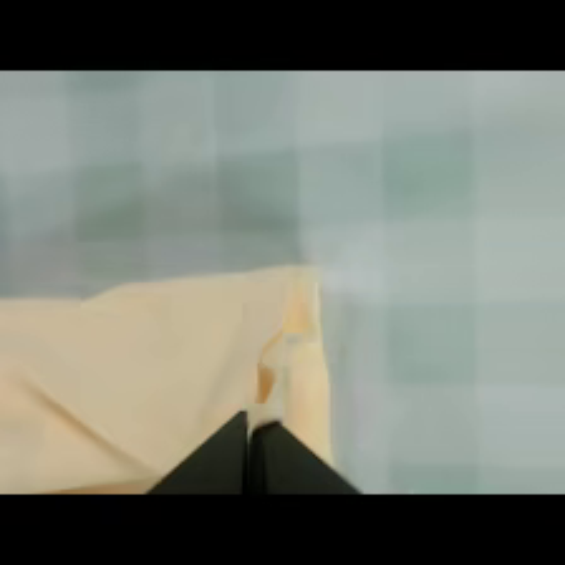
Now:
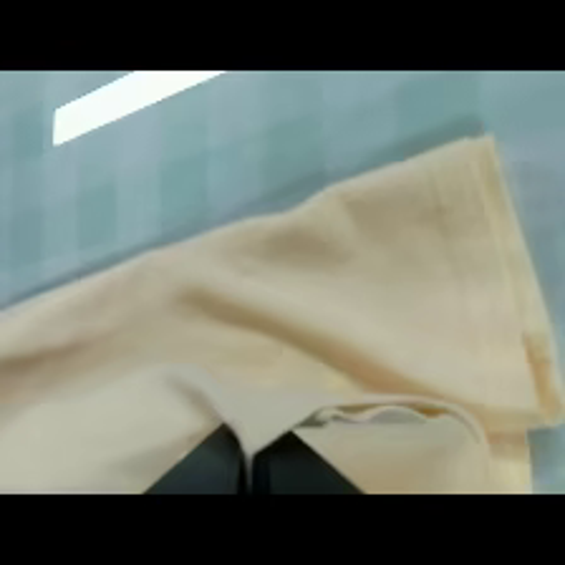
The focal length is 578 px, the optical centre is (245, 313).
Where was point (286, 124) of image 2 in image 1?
[103, 165]
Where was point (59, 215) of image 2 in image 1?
out of view
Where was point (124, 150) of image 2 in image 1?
out of view
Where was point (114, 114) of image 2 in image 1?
out of view
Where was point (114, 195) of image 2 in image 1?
out of view
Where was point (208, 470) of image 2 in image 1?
on the gripper
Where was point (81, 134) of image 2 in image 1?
out of view
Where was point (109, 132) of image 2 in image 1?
out of view
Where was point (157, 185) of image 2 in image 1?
out of view
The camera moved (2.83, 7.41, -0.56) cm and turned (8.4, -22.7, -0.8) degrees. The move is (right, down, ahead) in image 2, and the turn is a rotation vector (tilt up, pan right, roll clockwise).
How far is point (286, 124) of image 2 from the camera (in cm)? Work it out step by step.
In image 1: (103, 165)
Lens distortion: small
Corrected for the turn = (103, 165) rotated by (-8.4, 22.7, 0.8) degrees = (338, 255)
Shift in y = 255 - 124 = 131 px
Pixels from centre = 255 - 313 = -58 px
Depth = (focal length × move down - pixels from centre × move ahead) / shift = (578 × 7.41 - (-58) × (-0.56)) / 131 = (4282.98 - 32.48) / 131 = 4250.5 / 131 = 32.4 cm
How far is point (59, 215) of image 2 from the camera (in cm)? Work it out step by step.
In image 1: out of view, so can't triangulate
Depth ≈ 43.4 cm
